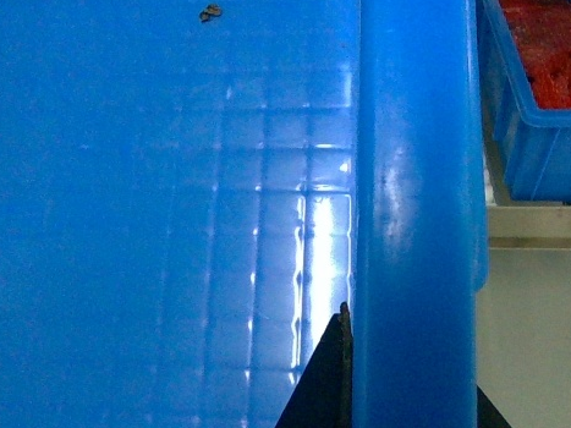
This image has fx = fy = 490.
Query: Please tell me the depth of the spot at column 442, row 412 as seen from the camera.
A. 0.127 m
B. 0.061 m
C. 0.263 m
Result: B.
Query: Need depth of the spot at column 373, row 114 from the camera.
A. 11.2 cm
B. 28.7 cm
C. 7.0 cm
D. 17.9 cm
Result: C.
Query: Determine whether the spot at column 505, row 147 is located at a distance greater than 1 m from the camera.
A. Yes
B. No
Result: B.
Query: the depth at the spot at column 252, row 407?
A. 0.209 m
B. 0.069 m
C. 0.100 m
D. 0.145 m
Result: A.
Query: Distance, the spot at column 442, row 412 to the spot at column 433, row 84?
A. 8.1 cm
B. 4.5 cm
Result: B.
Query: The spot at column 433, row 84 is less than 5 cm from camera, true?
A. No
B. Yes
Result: A.
